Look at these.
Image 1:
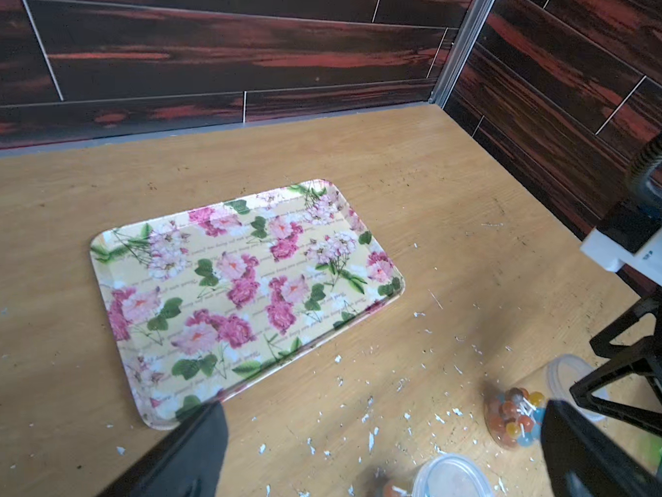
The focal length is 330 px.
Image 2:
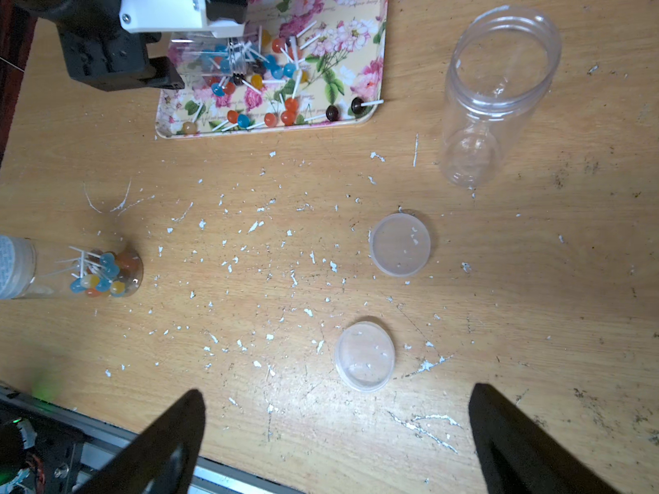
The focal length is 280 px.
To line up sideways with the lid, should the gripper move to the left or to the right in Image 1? right
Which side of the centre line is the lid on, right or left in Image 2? left
